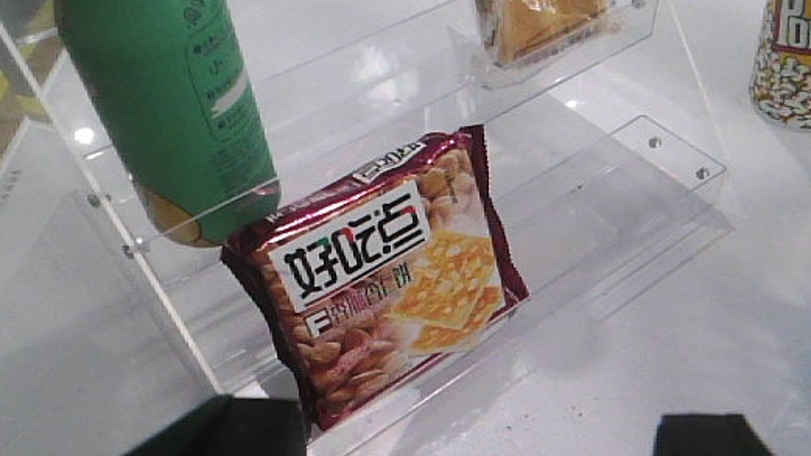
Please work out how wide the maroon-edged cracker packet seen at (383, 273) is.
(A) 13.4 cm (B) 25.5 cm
A

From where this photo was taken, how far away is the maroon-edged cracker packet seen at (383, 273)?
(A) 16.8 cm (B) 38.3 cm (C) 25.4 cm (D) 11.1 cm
B

